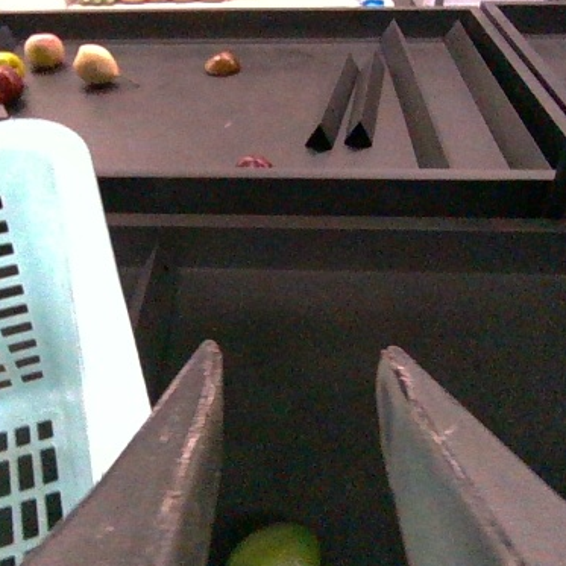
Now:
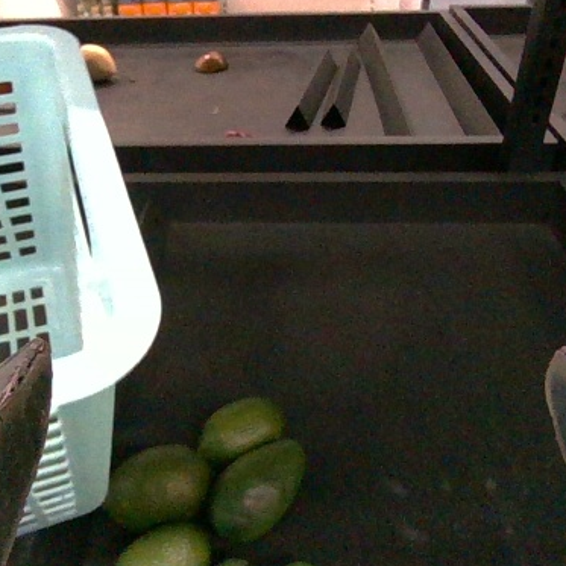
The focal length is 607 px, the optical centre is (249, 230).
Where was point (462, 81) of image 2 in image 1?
[498, 94]
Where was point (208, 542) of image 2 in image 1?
out of view
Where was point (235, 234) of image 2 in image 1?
[256, 283]
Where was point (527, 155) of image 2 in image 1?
out of view
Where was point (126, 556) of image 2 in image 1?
out of view
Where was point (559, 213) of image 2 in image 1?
out of view
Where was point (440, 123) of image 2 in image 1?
[477, 145]
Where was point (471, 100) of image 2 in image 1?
[510, 118]
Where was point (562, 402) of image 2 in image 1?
on the gripper
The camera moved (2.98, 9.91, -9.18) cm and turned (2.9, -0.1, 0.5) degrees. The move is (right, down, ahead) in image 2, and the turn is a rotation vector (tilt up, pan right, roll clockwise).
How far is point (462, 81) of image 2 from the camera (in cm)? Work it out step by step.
Same point in image 1: (498, 94)
Lens distortion: small
Without the rotation = (498, 94) rotated by (-2.9, 0.1, -0.5) degrees = (496, 124)
Shift in y = 124 - 81 = 43 px
Pixels from centre = 124 - 230 = -106 px
Depth = (focal length * move down - pixels from centre * move ahead) / shift = (607 * 9.91 - (-106) * (-9.18)) / 43 = (6015.37 - 973.08) / 43 = 5042.29 / 43 = 117.3 cm
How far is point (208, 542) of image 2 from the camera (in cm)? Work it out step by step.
Same point in image 1: out of view, so can't triangulate
Depth by eye ≈ 47.5 cm
